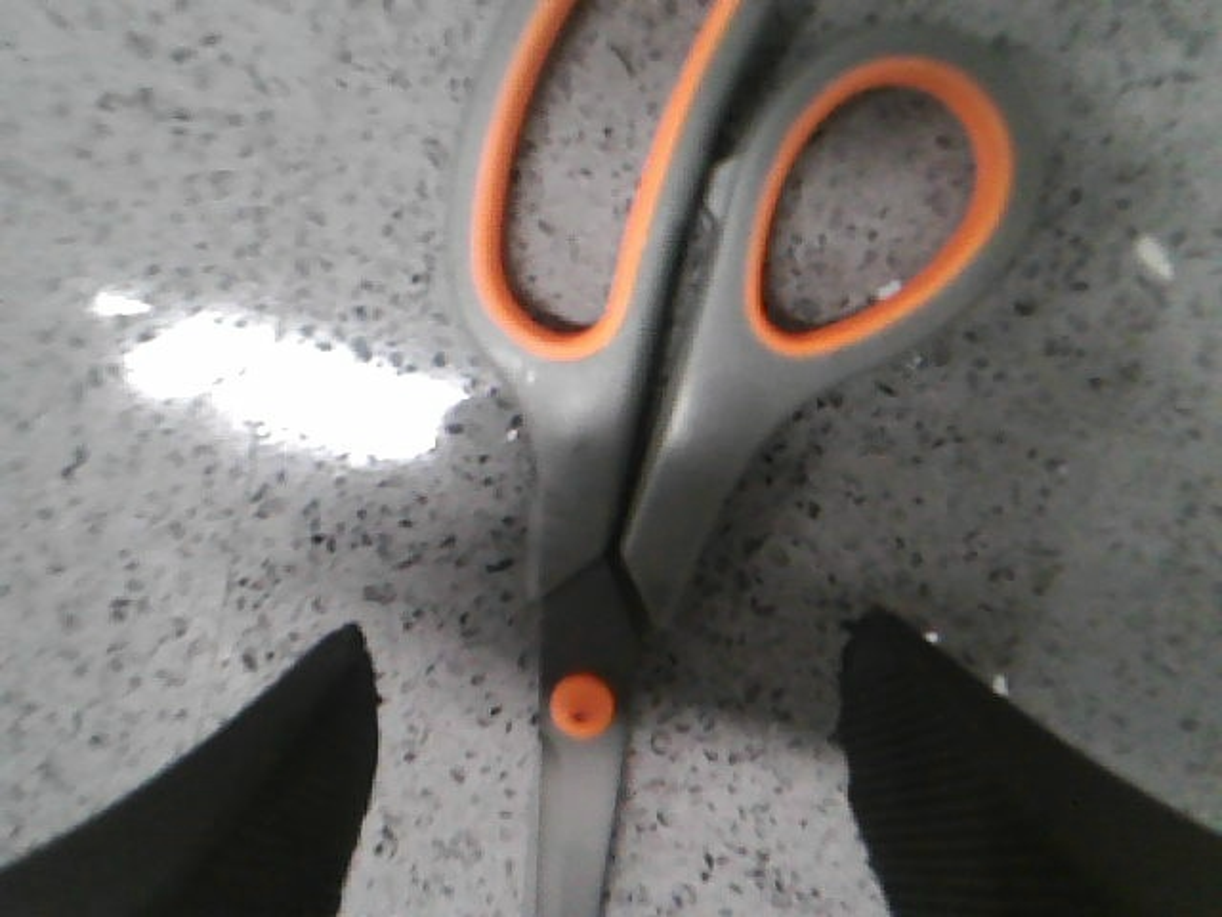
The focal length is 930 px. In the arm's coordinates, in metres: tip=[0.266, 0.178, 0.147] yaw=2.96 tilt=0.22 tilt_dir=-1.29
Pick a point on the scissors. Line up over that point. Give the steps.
Scissors: at (631, 488)
Spot straight below the gripper: (639, 615)
Gap right in the image ≈ 0.000 m
Gap up in the image ≈ 0.019 m
Image right, in the arm's axes = (cos(yaw), sin(yaw)) = (cos(2.96), sin(2.96)) = (-0.984, 0.181)
Image up, in the arm's axes = (-sin(yaw), cos(yaw)) = (-0.181, -0.984)
Move = gap right × image right + gap up × image up = 0.000 × (-0.984, 0.181) + 0.019 × (-0.181, -0.984) = (-0.003, -0.019) m
Goal = tip + move = (0.266, 0.178) + (-0.003, -0.019) = (0.263, 0.159) m
Distance to move = √((-0.003)² + (-0.019)²) = 0.019 m
Lined up to begin with (within 0.02 m)? 0.019 < 0.02, so yes
